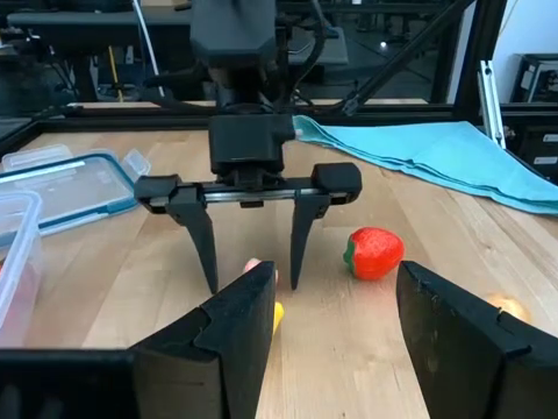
Query: What depth does the camera see the spot at (488, 35) at?
1. 2.39 metres 2. 1.17 metres 3. 4.89 metres 4. 0.57 metres
Result: 4.
Query: how much further is the spot at (229, 277) than the spot at (210, 319) from the cam
1. 0.54 metres 2. 0.06 metres 3. 0.12 metres 4. 0.26 metres
Result: 4.
Query: What distance separates the spot at (47, 303) from the camera?
1. 0.31 metres 2. 0.15 metres 3. 0.08 metres
Result: 1.
Query: Range to the spot at (99, 58)?
1. 1.43 metres 2. 3.71 metres 3. 2.30 metres
Result: 3.
Query: How far away from the viewer does the spot at (329, 199) sit?
1. 0.45 metres 2. 0.68 metres 3. 0.20 metres 4. 0.30 metres
Result: 4.
Query: Quick one: depth of the spot at (413, 168)?
1. 0.49 metres 2. 1.06 metres 3. 1.55 metres 4. 0.72 metres
Result: 1.
